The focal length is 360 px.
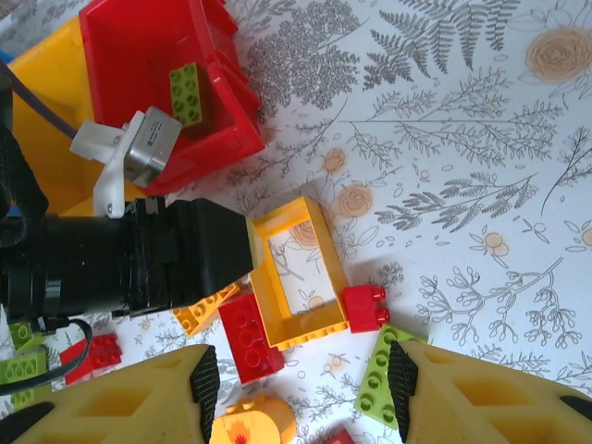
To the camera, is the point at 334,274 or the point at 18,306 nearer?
the point at 18,306

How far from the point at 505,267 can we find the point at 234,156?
0.221 meters

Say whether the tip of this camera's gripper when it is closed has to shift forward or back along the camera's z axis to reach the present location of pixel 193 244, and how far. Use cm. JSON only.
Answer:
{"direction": "forward", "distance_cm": 11.7}

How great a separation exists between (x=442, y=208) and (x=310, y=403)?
0.596 ft

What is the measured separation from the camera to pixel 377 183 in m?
0.286

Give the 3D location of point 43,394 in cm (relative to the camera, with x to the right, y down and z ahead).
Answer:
(-27.0, 18.3, 37.7)

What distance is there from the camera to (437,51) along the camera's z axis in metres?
0.283

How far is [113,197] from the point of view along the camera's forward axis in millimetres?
208

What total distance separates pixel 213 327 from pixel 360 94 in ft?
0.786

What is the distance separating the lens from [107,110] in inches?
11.90

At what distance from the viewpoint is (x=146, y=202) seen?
0.200 metres

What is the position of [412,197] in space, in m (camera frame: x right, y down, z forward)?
(0.086, -0.018, 0.275)

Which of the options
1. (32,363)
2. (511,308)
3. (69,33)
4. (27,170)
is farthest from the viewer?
(32,363)

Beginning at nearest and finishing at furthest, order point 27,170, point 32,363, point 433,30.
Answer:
point 27,170
point 433,30
point 32,363

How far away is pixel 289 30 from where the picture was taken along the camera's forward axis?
0.335 metres

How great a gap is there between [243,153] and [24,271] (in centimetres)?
17.8

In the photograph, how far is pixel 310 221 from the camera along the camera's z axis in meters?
0.302

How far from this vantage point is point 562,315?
231 millimetres

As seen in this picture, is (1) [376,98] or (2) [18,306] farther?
(1) [376,98]

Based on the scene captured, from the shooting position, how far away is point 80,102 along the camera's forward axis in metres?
0.417

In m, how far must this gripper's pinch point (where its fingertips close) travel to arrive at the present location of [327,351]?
0.201

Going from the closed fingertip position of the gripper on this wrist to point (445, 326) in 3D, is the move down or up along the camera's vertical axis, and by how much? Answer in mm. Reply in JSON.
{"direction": "down", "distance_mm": 39}

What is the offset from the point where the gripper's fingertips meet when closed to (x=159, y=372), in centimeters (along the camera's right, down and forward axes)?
(-3.0, -0.5, -2.0)

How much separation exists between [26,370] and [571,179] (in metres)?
0.532

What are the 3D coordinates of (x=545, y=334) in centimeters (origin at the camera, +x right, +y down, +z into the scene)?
(16.1, 7.3, 23.3)

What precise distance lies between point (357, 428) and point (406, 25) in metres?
0.320

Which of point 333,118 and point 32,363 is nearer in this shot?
point 333,118
